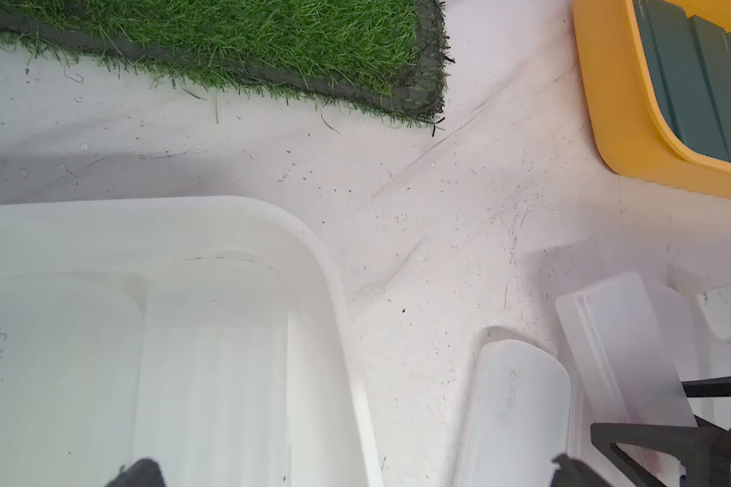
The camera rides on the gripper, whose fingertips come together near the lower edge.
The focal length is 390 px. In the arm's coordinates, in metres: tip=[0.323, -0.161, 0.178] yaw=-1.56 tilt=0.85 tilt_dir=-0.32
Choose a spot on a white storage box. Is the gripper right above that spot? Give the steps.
White storage box: pixel (328, 279)
Going straight down, the gripper lands at: (280, 435)
Error right in the picture: about 0.012 m
Error up in the picture: about 0.071 m
Picture right, in the arm's axes = (cos(yaw), sin(yaw)) = (cos(-1.56), sin(-1.56)) = (0.011, -1.000)
Picture up, in the arm's axes = (-sin(yaw), cos(yaw)) = (1.000, 0.011)
Move = error right * picture right + error up * picture up = 0.012 * (0.011, -1.000) + 0.071 * (1.000, 0.011) = (0.071, -0.011) m
New position = tip + move = (0.323, -0.161) + (0.071, -0.011) = (0.394, -0.172) m
Distance to move = sqrt(0.071^2 + (-0.011)^2) = 0.072 m
Lined up (within 0.02 m)? 0.072 >= 0.02, so no
